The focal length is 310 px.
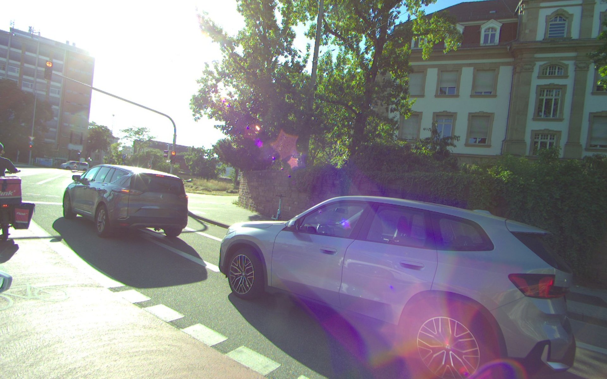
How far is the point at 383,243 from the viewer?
365cm

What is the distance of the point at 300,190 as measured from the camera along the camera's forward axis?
14.2 m

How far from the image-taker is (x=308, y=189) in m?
13.6

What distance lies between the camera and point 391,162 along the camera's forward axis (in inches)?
447

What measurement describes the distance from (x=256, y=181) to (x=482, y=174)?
12.2 metres

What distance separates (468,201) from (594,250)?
2928 millimetres

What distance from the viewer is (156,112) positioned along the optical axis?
750 inches

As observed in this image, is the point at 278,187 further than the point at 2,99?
No

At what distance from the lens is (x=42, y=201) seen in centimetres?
1210

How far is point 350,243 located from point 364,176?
8.31 meters

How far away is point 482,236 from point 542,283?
0.56m

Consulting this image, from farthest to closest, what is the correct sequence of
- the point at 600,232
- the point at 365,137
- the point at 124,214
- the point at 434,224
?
the point at 365,137 → the point at 600,232 → the point at 124,214 → the point at 434,224

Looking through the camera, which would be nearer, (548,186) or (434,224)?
(434,224)

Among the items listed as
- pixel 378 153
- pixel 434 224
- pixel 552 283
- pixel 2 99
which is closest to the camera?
pixel 552 283

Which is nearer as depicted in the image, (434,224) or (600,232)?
(434,224)

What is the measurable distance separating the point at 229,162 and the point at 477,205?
15.6 metres

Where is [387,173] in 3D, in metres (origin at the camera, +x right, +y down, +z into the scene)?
(2.90, -0.83, 10.95)

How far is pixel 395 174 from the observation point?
10723 mm

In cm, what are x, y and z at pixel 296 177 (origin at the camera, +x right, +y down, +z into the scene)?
(-39, -89, 1423)

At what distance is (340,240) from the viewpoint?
11.5 ft

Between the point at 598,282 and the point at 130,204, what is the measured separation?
1118 centimetres

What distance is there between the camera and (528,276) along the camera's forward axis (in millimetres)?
2594

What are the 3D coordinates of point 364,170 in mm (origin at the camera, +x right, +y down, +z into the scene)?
(2237, -1005, 11783)
